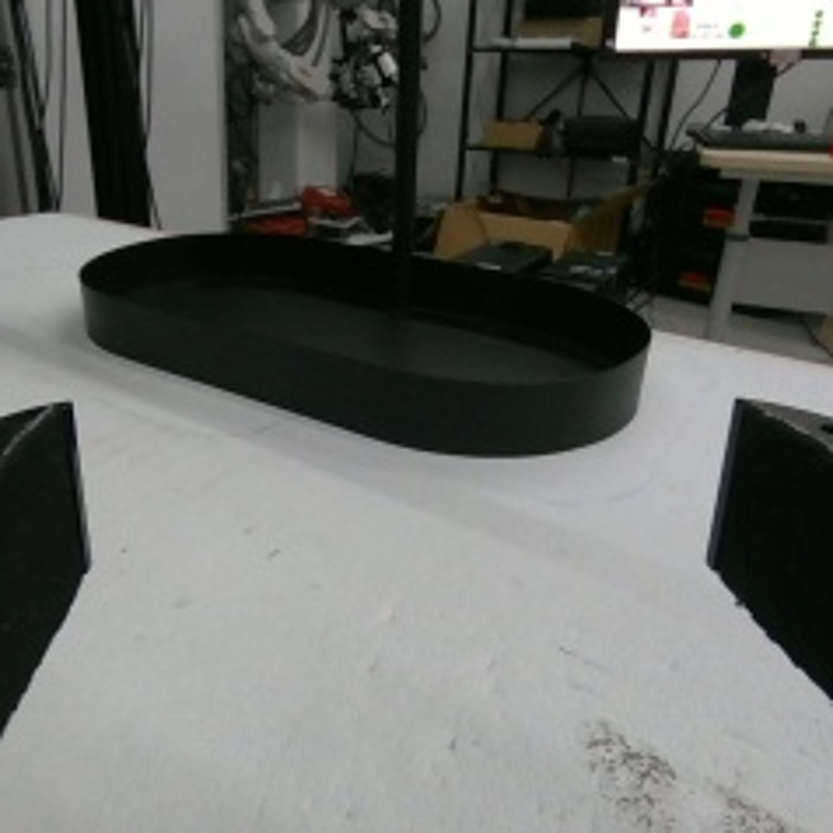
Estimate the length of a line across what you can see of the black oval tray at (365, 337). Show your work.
Actual size ≈ 25.5 cm
Edges: (81, 291), (639, 392)
Apparent size = √((639 − 81)² + (392 − 291)²) = 567 px
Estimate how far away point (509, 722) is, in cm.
16.5
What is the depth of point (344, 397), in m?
0.29
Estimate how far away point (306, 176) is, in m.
3.20
